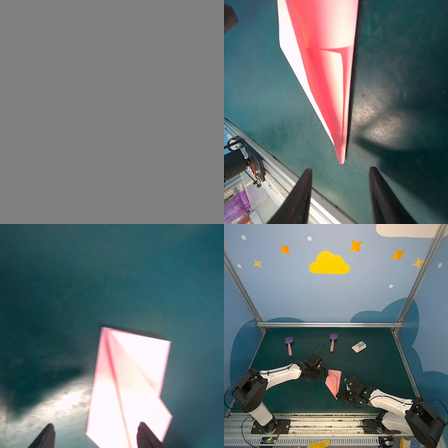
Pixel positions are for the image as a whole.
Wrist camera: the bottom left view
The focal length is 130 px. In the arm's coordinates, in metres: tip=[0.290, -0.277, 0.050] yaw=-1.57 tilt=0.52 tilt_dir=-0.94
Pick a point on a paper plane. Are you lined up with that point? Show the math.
Paper plane: at (127, 386)
Spot straight below the gripper: (77, 395)
Error right in the picture ≈ 0.059 m
Error up in the picture ≈ -0.002 m
Picture right, in the arm's axes = (cos(yaw), sin(yaw)) = (cos(-1.57), sin(-1.57)) = (0.001, -1.000)
Picture up, in the arm's axes = (-sin(yaw), cos(yaw)) = (1.000, 0.001)
Move = error right * picture right + error up * picture up = 0.059 * (0.001, -1.000) + (-0.002) * (1.000, 0.001) = (-0.002, -0.059) m
Goal = tip + move = (0.290, -0.277) + (-0.002, -0.059) = (0.288, -0.336) m
Length of the move = sqrt((-0.002)^2 + (-0.059)^2) = 0.059 m
Lined up (within 0.02 m)? 0.059 >= 0.02, so no
